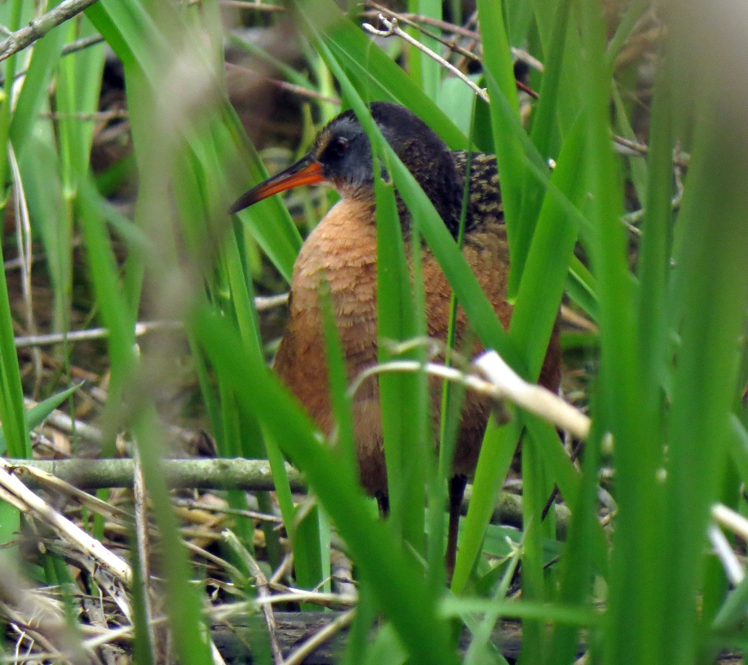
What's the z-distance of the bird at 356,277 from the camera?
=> Roughly 467 millimetres from the viewpoint.
